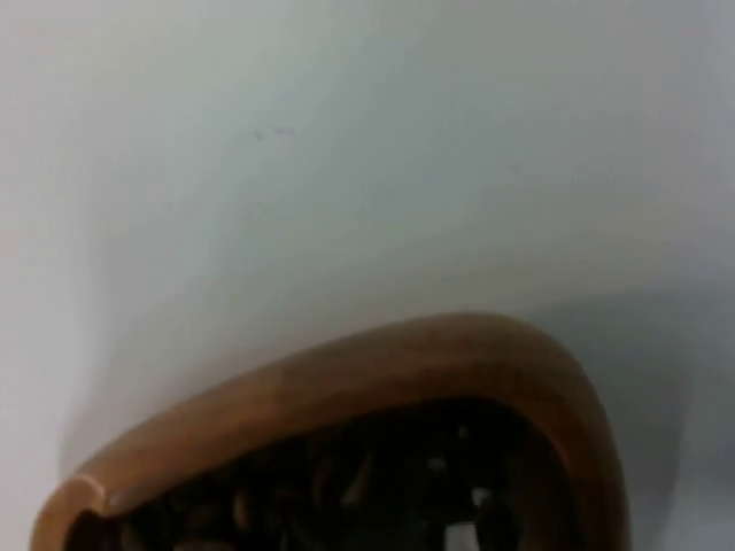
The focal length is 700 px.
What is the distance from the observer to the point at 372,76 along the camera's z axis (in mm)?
115

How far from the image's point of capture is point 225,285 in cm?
12.2

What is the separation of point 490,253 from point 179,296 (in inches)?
2.14

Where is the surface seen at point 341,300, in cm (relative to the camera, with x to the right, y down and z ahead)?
(-0.4, 0.1, 12.2)

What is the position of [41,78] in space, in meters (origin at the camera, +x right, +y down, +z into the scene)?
(-0.053, -0.036, 0.116)

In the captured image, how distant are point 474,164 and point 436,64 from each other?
0.057 feet

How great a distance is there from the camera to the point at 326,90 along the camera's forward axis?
11.6 centimetres

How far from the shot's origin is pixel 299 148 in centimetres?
11.7

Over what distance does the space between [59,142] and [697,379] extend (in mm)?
116

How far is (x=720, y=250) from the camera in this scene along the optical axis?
0.389 ft

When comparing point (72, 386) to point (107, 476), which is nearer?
point (107, 476)

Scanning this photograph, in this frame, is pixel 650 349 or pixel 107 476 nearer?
pixel 107 476

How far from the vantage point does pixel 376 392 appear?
0.10 metres

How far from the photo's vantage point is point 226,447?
99 millimetres

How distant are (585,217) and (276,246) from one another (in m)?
0.05

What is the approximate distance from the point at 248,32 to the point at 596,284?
7.1cm

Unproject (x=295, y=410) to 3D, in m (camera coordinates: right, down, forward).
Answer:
(-0.010, 0.016, 0.098)

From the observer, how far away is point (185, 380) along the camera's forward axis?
0.12m

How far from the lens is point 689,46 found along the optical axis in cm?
11.3
